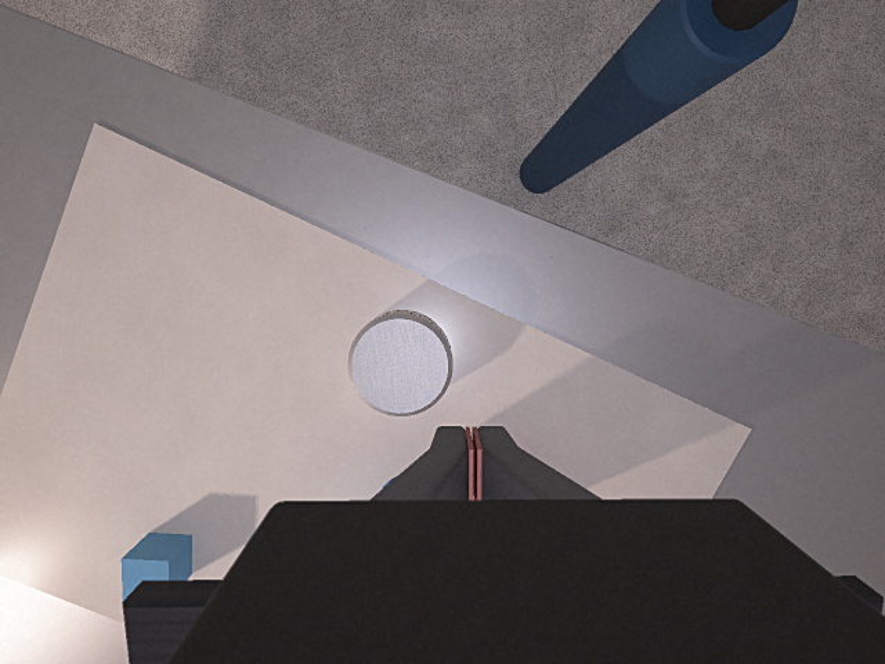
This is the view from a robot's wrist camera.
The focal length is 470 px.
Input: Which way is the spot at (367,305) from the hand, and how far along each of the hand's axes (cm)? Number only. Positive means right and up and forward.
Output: (-7.1, 2.2, 26.4)
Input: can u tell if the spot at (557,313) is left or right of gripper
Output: right
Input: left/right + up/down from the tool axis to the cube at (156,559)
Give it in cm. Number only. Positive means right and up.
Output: (-24.6, -18.8)
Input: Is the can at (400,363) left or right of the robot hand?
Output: left
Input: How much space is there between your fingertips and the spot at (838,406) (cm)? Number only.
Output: 44.5
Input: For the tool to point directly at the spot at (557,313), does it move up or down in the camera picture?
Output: up
